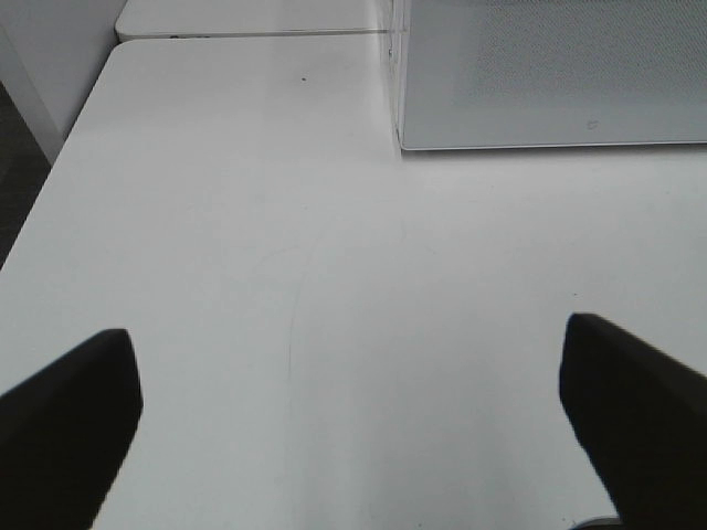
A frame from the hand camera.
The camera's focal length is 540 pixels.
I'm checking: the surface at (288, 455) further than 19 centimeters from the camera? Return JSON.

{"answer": true}

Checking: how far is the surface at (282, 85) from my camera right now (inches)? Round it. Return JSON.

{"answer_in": 25}

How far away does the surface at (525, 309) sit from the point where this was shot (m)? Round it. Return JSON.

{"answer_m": 0.42}

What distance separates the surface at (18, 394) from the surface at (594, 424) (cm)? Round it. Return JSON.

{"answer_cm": 11}

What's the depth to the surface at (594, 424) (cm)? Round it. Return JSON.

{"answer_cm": 11}

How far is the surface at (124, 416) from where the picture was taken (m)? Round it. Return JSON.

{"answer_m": 0.11}

